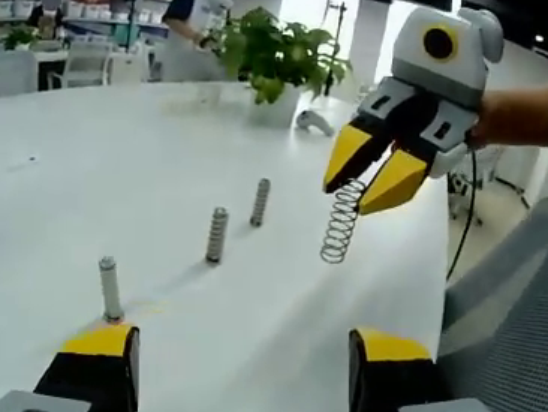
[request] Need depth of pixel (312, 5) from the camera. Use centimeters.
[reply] 464.6
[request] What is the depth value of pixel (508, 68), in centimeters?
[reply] 367.2
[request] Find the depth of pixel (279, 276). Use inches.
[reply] 12.0
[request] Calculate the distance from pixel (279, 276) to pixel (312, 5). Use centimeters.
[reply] 562.2
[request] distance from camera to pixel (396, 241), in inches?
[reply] 16.1
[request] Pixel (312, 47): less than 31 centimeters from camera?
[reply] no
